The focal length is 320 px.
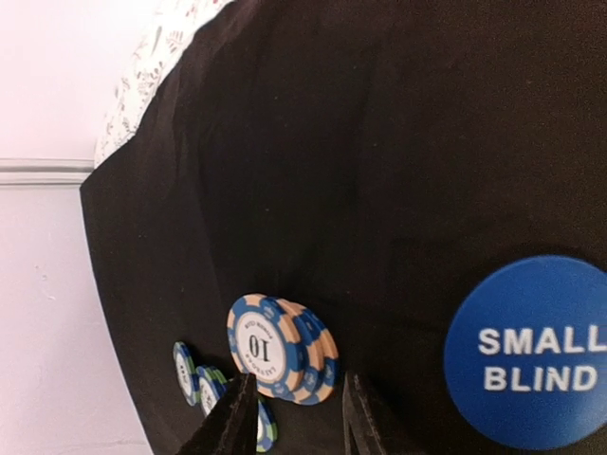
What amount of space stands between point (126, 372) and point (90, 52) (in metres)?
0.296

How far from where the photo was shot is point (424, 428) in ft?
0.248

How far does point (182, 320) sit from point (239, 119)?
0.117 metres

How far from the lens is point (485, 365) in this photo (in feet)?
0.206

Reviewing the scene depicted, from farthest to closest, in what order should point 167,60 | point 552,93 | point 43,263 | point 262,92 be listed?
point 43,263 → point 167,60 → point 262,92 → point 552,93

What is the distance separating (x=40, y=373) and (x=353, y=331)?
38.7 centimetres

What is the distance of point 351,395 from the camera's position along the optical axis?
81 mm

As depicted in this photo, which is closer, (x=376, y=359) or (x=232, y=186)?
(x=376, y=359)

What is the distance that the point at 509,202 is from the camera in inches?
2.43

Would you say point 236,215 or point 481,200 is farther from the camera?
point 236,215

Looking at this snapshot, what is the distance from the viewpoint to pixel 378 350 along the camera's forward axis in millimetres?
86

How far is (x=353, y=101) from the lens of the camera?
89 millimetres

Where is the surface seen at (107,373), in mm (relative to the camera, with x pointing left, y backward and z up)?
(237, -320, -185)

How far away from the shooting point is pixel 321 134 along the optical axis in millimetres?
98

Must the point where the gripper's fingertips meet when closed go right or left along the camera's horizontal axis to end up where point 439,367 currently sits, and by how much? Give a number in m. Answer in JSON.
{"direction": "right", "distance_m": 0.036}

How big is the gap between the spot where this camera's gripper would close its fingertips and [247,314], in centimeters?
3.4

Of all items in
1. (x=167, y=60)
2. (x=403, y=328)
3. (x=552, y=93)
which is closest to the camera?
(x=552, y=93)

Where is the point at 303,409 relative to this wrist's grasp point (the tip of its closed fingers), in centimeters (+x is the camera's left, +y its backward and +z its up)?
(-0.1, -1.6, -2.0)

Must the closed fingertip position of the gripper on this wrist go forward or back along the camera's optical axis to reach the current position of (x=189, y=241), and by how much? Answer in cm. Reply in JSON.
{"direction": "forward", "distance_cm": 6.5}

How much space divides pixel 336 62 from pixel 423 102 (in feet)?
0.108

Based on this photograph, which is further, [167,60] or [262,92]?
[167,60]

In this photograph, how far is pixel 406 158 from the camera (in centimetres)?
7.9

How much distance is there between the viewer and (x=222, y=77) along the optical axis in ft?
0.434

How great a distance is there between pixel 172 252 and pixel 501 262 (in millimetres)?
163

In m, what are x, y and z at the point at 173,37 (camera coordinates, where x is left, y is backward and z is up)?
(0.085, -0.180, 0.124)

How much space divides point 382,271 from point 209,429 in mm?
60

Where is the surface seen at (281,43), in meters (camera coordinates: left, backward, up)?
(0.007, -0.108, 0.067)
